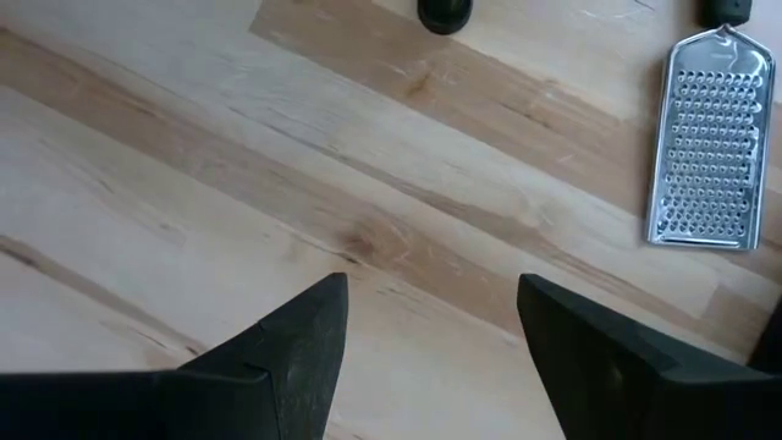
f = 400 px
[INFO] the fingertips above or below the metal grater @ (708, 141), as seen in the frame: below
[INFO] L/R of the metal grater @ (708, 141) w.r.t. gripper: right
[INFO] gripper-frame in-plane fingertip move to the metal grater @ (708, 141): 15.5 cm right, 2.2 cm up
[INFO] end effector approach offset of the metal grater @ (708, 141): 11.7 cm
